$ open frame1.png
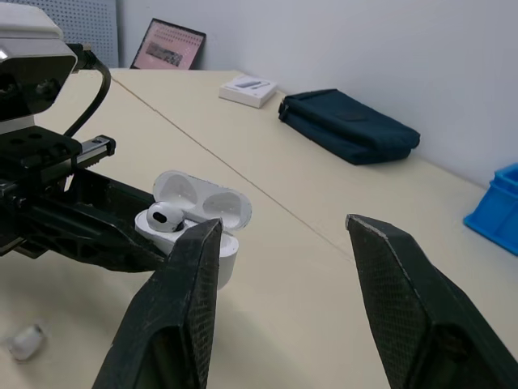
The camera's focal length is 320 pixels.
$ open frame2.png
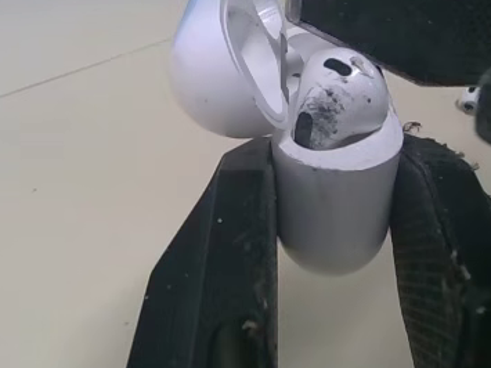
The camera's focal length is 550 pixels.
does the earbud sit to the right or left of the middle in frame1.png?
left
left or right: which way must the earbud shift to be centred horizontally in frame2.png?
left
